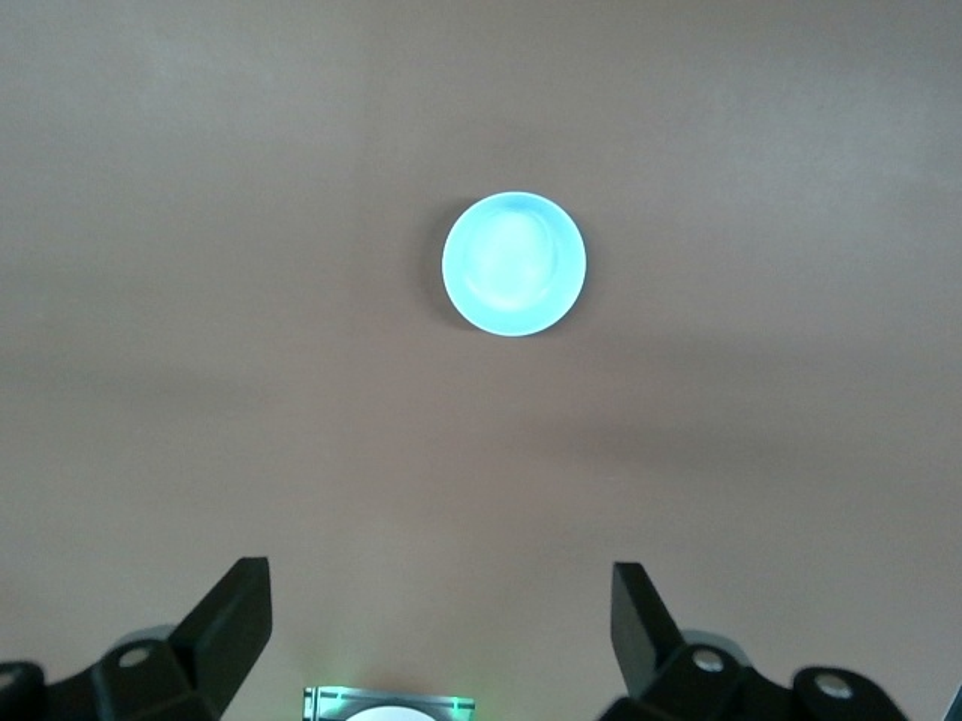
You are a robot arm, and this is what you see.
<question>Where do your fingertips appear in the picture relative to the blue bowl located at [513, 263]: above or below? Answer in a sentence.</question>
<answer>The fingertips appear below the blue bowl located at [513, 263] in the picture.</answer>
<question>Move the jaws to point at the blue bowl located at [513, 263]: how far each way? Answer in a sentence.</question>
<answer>Depth aside, aligning with the blue bowl located at [513, 263] needs a move of 4.0 cm to the right and 10.6 cm up.</answer>
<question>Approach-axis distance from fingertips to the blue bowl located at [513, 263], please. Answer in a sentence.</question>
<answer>Projected onto the approach axis, the distance from the fingertips to the blue bowl located at [513, 263] comes to 37.0 cm.</answer>
